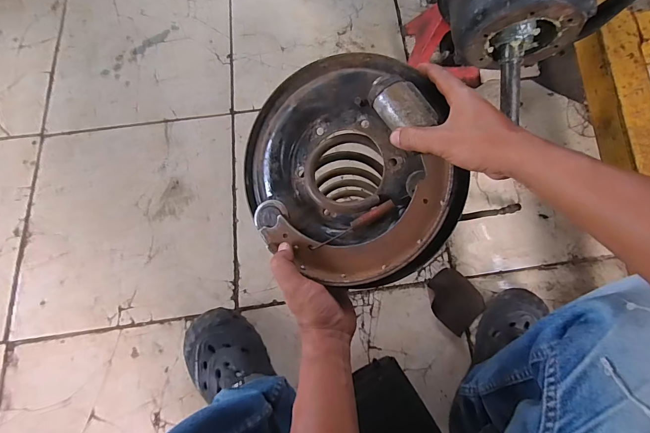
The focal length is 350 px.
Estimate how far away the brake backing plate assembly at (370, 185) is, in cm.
40.6
